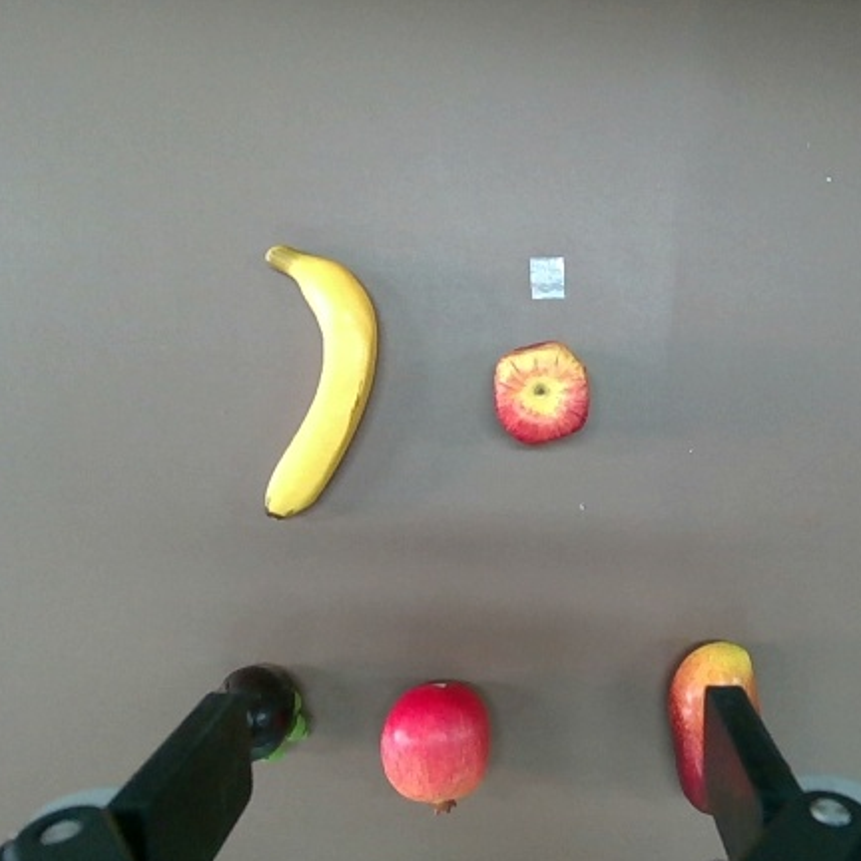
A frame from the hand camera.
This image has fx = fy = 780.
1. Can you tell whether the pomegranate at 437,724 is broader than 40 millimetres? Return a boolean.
true
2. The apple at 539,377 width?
approx. 61 millimetres
